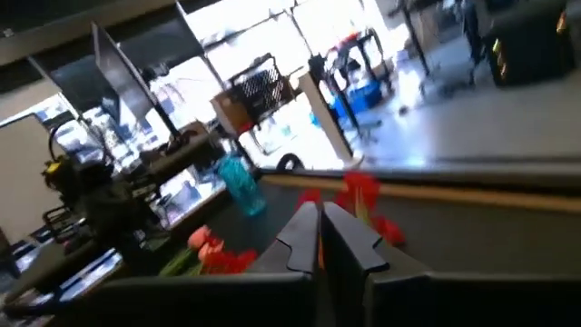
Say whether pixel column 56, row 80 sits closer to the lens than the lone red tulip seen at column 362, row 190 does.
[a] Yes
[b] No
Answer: [b]
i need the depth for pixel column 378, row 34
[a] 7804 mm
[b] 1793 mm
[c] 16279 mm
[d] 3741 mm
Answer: [d]
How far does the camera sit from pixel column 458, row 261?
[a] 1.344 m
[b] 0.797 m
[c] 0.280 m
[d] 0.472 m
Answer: [c]
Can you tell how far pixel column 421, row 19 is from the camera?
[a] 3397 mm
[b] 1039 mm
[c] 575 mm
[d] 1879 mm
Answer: [a]
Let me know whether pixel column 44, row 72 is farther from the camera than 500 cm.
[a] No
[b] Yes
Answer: [a]
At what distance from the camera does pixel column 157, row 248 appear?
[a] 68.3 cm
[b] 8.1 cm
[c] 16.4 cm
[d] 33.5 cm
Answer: [a]
